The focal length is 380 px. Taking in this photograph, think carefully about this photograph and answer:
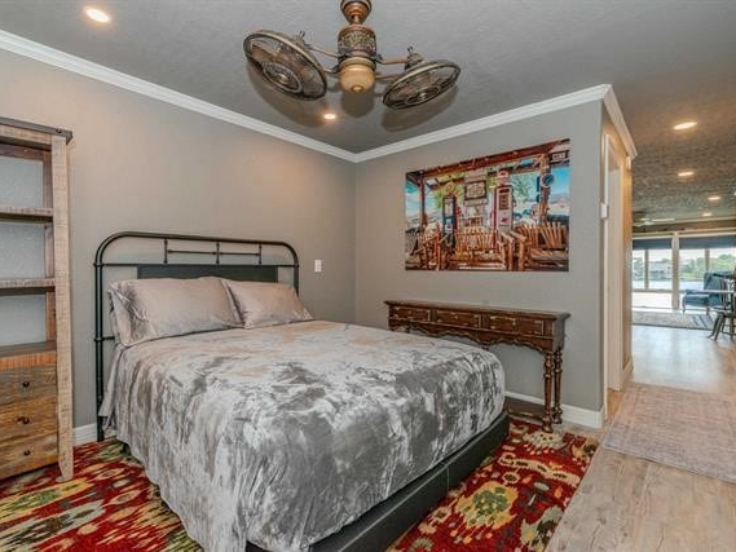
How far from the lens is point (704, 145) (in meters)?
4.18

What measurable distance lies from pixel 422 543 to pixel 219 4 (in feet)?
9.14

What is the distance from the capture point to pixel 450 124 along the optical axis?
3586mm

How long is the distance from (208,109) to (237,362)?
2.36m

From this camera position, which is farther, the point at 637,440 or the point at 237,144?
the point at 237,144

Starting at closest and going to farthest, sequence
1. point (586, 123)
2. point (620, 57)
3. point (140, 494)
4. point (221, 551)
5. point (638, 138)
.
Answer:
point (221, 551)
point (140, 494)
point (620, 57)
point (586, 123)
point (638, 138)

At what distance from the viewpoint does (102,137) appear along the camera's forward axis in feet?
8.63

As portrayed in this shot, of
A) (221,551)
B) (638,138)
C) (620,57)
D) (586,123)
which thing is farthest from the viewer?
(638,138)

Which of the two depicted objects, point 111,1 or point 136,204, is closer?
point 111,1

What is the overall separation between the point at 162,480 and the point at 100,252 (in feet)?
5.50

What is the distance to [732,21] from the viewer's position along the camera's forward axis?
2.06 metres

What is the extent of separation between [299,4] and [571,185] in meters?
2.33

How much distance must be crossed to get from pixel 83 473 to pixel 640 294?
1377 centimetres

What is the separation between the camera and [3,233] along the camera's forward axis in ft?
7.41

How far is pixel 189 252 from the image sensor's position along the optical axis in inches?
122

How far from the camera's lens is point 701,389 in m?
3.74

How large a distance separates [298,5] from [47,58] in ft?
5.68

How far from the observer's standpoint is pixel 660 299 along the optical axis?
11312 millimetres

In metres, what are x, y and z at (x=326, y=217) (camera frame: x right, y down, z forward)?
(-0.47, -0.66, 4.25)

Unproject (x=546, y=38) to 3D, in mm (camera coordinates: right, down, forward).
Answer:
(1060, -1413, 2242)

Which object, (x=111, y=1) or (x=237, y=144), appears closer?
(x=111, y=1)

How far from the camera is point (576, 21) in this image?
6.83 ft

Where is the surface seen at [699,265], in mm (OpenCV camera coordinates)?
(9429, -294, 10777)
